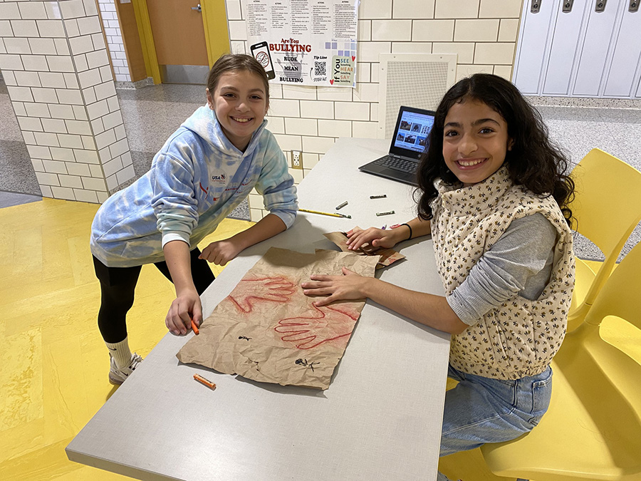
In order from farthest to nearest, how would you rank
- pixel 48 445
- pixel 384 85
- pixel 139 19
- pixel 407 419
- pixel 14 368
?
pixel 139 19
pixel 384 85
pixel 14 368
pixel 48 445
pixel 407 419

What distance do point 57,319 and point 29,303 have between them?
9.2 inches

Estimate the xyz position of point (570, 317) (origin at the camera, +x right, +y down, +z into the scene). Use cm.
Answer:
(73, 23, 136)

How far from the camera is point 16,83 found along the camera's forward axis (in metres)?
3.02

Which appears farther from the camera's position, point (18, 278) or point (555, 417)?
point (18, 278)

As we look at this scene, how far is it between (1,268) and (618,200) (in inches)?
114

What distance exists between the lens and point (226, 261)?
3.91 feet

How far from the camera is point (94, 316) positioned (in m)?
2.18

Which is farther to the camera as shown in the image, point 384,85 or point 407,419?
point 384,85

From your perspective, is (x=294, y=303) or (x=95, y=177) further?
(x=95, y=177)

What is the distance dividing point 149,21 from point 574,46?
524 centimetres

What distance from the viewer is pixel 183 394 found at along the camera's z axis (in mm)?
810

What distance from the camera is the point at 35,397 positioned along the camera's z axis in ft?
5.83

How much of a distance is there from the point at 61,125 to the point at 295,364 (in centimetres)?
292

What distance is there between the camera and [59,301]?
2.28 meters

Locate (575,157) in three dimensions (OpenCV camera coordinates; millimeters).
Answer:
(2035, -664, 3693)

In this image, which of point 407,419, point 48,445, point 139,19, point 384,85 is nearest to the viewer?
point 407,419

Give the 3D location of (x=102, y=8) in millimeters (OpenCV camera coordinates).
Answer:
(-2777, -2963, 5914)

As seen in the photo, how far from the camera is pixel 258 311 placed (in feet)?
3.25

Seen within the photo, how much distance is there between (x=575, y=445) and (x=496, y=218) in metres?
0.53

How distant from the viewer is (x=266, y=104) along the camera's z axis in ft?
4.11

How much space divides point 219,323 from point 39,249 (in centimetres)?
228

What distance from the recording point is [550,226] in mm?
885
